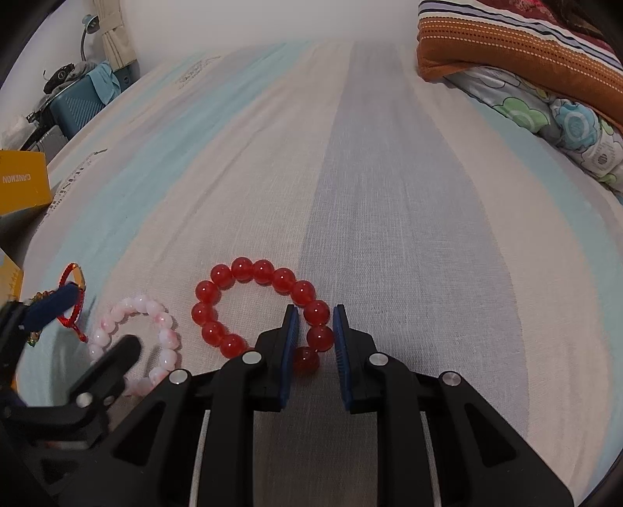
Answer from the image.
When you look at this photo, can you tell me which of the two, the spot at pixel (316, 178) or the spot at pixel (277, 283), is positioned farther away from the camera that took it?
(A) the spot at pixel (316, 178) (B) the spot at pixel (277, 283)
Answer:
A
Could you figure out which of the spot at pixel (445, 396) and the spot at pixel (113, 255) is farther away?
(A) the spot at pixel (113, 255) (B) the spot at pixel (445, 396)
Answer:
A
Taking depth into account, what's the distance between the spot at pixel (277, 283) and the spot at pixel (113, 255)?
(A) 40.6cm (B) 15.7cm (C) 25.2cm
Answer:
B
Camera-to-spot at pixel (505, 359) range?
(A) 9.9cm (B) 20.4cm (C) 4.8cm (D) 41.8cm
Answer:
A
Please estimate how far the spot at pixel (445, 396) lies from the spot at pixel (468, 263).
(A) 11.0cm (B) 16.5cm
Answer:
A
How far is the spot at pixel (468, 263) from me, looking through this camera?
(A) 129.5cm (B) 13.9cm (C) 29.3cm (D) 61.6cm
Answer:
B
